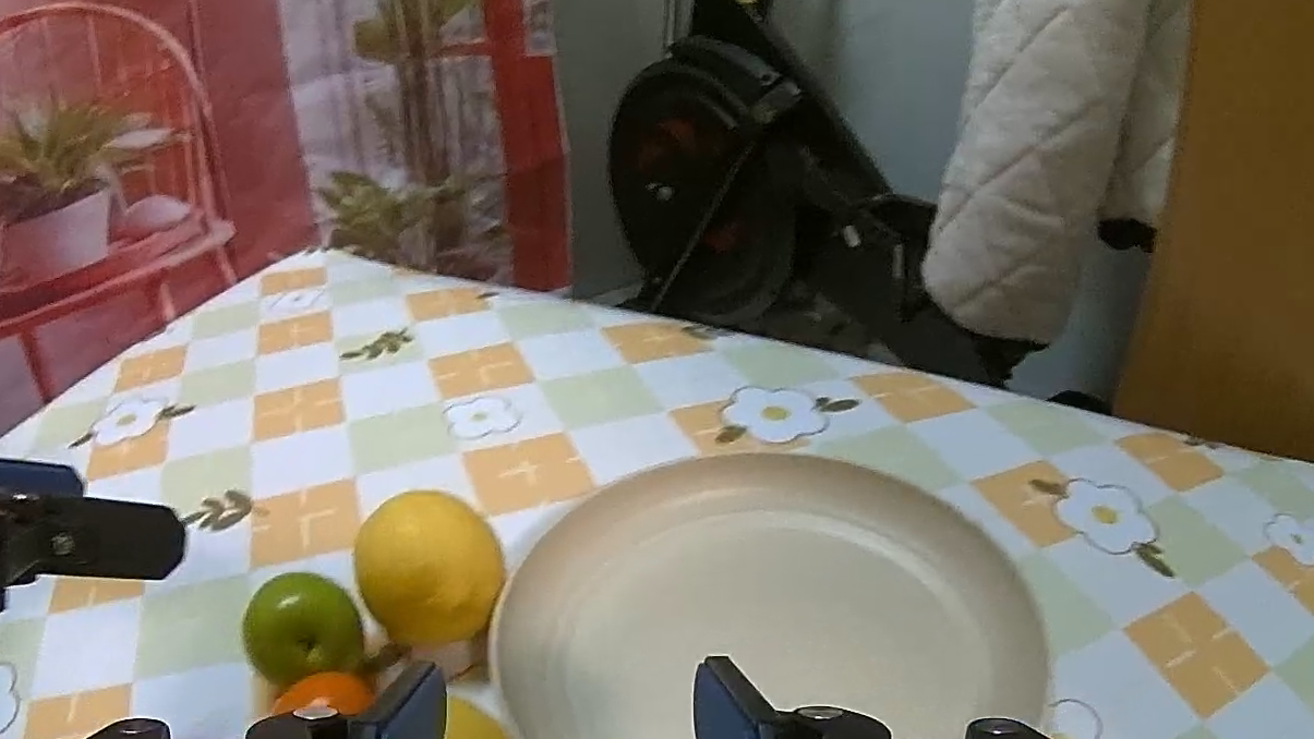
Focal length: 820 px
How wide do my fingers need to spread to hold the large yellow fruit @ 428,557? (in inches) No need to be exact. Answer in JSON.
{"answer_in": 2}
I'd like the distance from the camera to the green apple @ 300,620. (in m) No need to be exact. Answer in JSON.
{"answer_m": 0.27}
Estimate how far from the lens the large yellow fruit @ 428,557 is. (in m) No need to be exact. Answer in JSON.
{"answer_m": 0.28}
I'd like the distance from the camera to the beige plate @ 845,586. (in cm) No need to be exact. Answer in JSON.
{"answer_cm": 30}
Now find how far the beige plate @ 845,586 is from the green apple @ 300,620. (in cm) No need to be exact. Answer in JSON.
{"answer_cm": 20}
